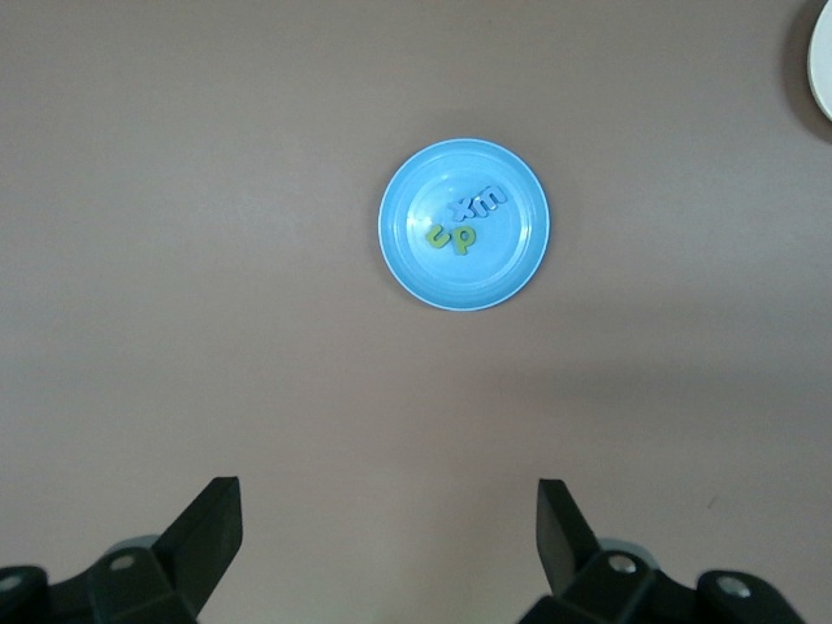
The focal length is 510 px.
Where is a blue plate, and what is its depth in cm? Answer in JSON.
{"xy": [520, 268], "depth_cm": 60.0}
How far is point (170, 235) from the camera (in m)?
0.632
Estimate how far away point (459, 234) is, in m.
0.607
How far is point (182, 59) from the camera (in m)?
0.602
